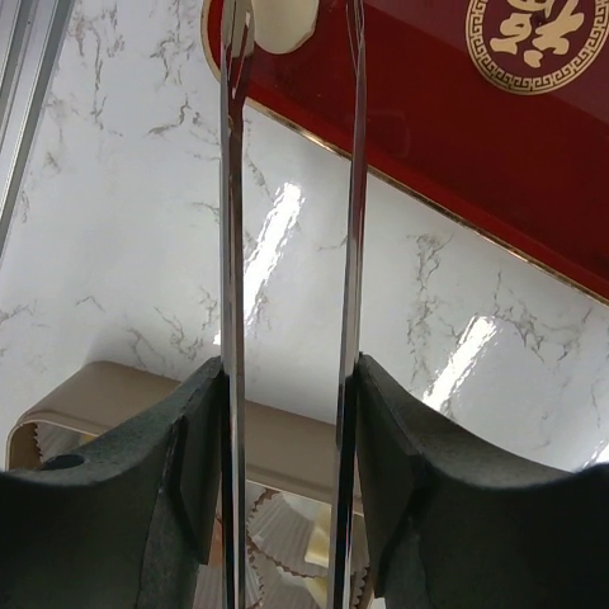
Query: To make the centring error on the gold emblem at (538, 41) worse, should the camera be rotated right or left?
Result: left
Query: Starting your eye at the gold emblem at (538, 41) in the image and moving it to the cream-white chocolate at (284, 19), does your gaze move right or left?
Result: left
